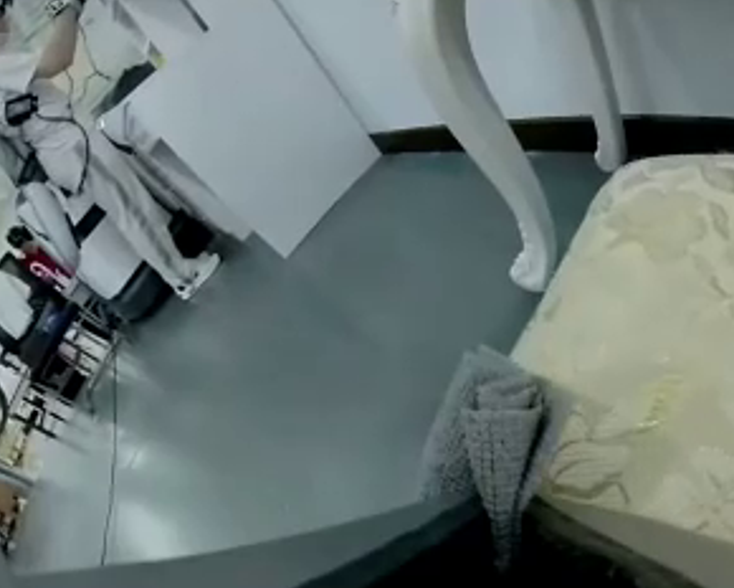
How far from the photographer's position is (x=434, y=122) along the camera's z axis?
119.5cm

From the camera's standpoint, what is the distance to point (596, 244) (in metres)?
0.142

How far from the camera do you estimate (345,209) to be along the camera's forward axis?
145.4cm

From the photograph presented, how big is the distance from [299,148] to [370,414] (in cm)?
100.1

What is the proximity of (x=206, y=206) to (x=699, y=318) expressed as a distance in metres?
2.114

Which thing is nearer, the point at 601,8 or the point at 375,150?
the point at 601,8

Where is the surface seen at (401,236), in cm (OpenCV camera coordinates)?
(9.4, -16.5, 112.3)

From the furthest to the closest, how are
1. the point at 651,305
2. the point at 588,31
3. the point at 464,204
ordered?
the point at 464,204, the point at 588,31, the point at 651,305

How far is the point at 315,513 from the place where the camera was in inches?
31.74

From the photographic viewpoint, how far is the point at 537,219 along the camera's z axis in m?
0.553

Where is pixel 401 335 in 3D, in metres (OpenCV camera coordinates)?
(0.077, 0.098, 0.905)

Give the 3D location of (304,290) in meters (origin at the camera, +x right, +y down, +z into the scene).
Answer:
(-0.202, -0.012, 1.309)

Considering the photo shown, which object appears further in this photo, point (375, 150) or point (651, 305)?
point (375, 150)

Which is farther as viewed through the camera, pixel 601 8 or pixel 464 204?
pixel 464 204

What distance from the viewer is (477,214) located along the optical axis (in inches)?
38.09

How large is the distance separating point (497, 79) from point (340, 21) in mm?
567

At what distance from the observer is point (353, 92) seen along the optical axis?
1.374 metres

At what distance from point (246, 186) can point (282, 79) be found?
386 millimetres

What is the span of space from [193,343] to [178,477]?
0.608 metres

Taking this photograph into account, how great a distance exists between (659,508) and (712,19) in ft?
2.541

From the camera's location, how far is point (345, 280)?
3.880 feet

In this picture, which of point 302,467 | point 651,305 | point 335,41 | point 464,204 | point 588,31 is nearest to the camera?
point 651,305

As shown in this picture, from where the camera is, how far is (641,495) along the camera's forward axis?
78 millimetres
